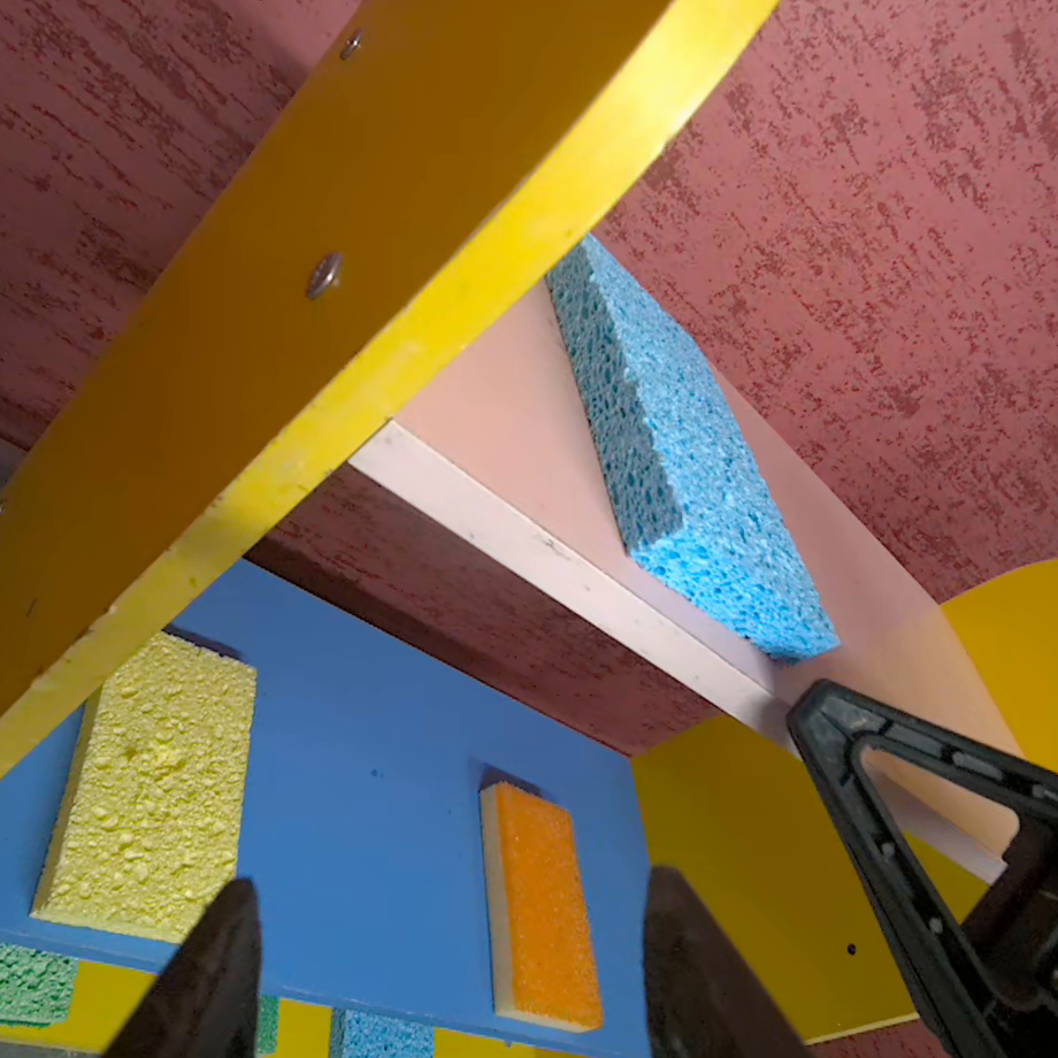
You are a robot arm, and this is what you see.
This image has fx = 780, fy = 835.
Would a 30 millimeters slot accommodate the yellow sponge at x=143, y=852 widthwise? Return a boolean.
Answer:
false
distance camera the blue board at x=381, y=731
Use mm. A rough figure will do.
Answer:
roughly 461 millimeters
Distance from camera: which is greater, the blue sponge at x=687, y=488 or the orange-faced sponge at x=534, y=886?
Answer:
the orange-faced sponge
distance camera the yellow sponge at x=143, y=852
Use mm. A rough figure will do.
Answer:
roughly 316 millimeters
